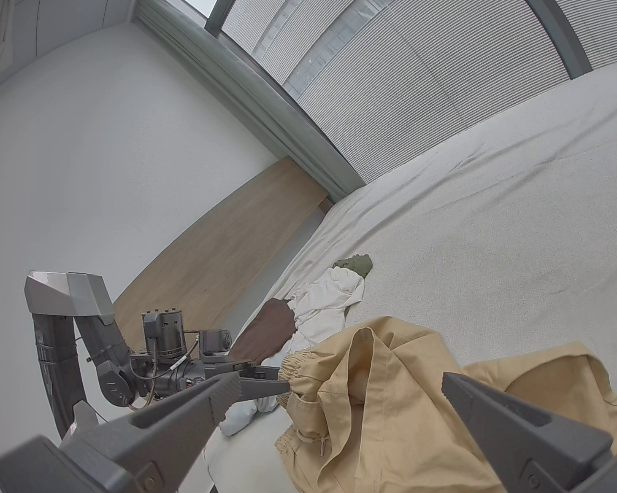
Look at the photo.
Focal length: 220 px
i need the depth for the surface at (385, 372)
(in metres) 0.196 m
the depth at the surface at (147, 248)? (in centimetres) 89.3 cm
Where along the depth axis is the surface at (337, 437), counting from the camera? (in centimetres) 18.0 cm
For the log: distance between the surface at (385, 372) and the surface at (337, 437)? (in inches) 3.5 in
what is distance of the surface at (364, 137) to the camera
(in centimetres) 122.8 cm
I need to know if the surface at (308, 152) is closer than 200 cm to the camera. Yep
